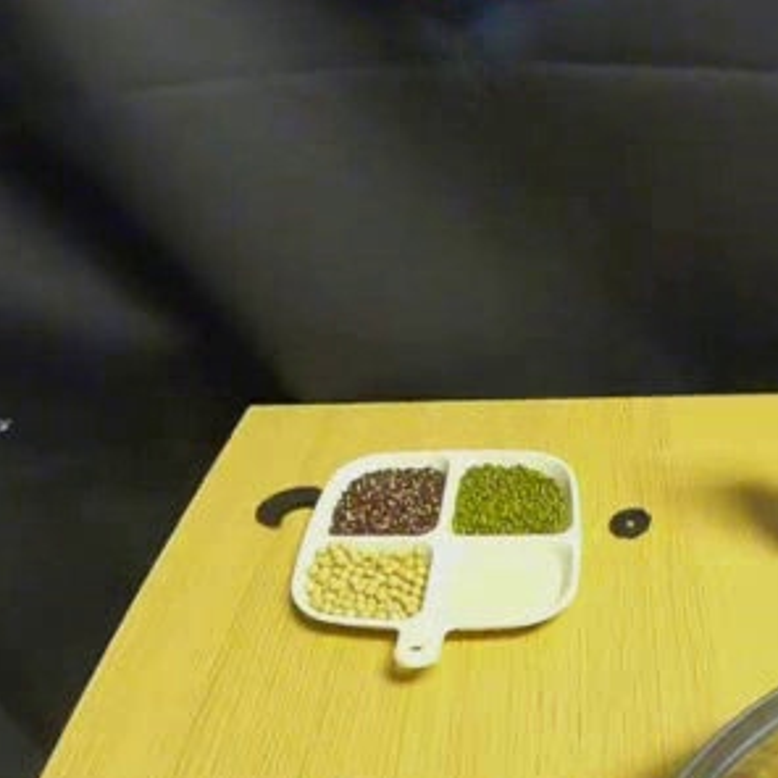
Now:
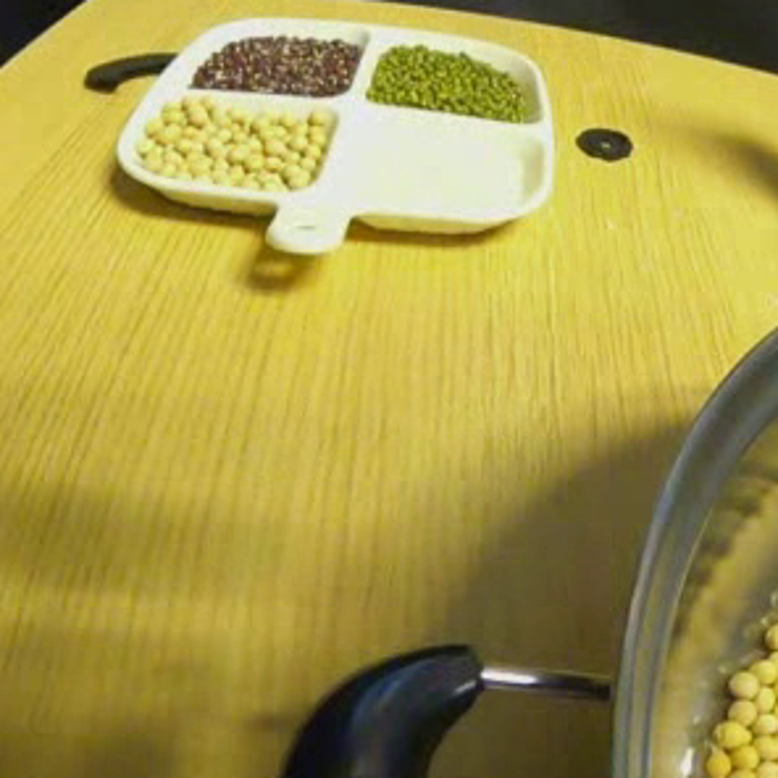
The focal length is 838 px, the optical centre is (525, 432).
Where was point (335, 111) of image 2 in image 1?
[430, 545]
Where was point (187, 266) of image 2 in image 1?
[350, 669]
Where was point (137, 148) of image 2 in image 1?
[305, 588]
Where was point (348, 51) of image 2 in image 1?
[436, 477]
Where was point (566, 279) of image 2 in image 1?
[601, 646]
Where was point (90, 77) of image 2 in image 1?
[259, 512]
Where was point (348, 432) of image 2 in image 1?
[456, 773]
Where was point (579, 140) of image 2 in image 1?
[609, 525]
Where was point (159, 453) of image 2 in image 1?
out of view
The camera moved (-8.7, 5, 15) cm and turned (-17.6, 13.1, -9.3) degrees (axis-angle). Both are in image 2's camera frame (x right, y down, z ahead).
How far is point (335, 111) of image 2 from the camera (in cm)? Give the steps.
Match in image 1: (430, 545)
Lens distortion: too large to triangulate
Estimated depth ≈ 28.7 cm
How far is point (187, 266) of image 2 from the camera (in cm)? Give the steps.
Match in image 1: (350, 669)
Lens distortion: too large to triangulate
Estimated depth ≈ 24.5 cm
